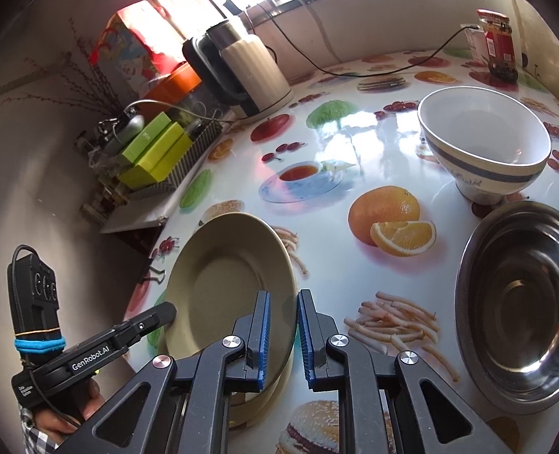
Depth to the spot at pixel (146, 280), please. I'd estimate 32.4 cm.
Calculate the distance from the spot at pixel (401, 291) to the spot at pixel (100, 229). Best guess: 115.3 cm.
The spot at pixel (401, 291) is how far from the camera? I'd estimate 13.9 cm.
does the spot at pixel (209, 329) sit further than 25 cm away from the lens no
